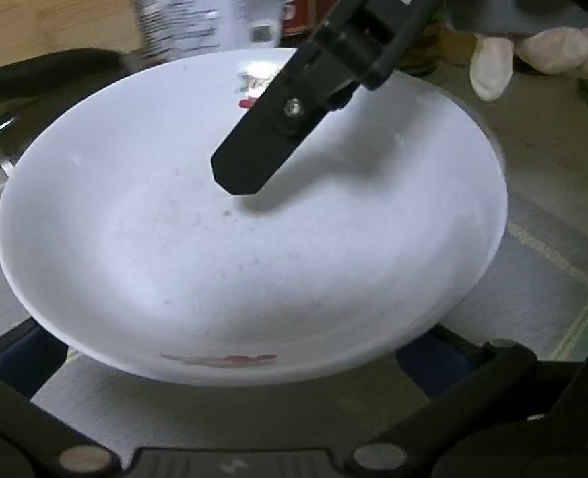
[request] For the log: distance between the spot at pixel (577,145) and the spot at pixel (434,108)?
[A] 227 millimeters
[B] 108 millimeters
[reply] A
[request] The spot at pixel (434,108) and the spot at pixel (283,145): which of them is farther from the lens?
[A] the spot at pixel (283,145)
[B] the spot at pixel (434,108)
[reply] B
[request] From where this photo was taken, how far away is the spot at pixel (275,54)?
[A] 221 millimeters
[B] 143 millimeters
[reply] A
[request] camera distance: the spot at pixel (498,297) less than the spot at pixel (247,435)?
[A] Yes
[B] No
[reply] B
